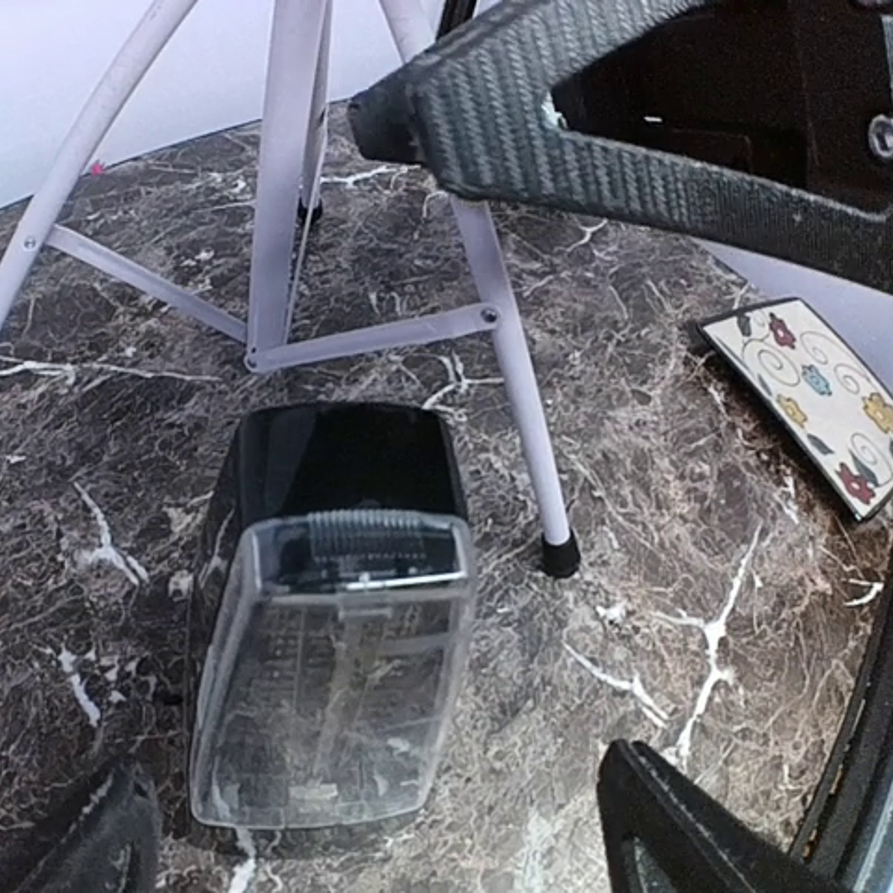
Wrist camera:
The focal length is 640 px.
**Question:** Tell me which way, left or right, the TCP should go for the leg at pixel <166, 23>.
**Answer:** left

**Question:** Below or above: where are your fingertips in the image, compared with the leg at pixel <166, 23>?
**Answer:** Below.

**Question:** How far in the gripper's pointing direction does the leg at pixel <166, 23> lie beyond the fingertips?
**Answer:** Approximately 159mm.

